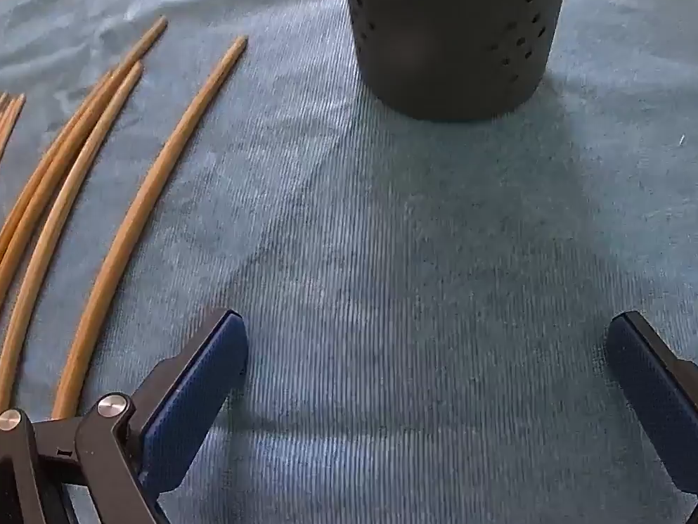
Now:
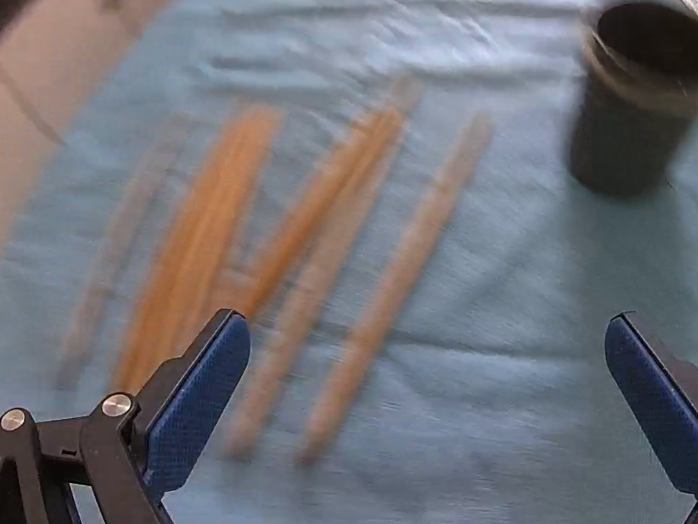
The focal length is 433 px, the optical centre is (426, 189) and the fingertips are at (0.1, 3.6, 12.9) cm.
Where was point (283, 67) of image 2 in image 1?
[50, 49]
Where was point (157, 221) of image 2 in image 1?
out of view
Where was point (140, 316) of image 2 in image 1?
out of view
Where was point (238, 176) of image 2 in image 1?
out of view
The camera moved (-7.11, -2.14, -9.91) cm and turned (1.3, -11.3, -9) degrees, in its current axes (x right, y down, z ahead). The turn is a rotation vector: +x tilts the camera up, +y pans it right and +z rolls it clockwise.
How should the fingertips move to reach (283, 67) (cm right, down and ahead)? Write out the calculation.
Same point in image 1: (50, 49)
Lens distortion: too large to triangulate
Depth by eye ≈ 33.0 cm
Right of the camera ≈ -11.7 cm
Down from the camera ≈ -10.0 cm
From the fingertips = (right, down, depth) − fingertips = (-11.7, -10.0, 33.0) − (0.1, 3.6, 12.9) = (-11.8, -13.6, 20.1) cm
Between the fingers? no
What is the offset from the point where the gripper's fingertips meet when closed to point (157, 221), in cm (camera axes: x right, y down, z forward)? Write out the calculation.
Same point in image 1: out of view, so can't triangulate
Depth by eye ≈ 25.5 cm
Right of the camera ≈ -18.5 cm
Down from the camera ≈ 2.2 cm
From the fingertips = (right, down, depth) − fingertips = (-18.5, 2.2, 25.5) − (0.1, 3.6, 12.9) = (-18.6, -1.4, 12.6) cm
Between the fingers? no
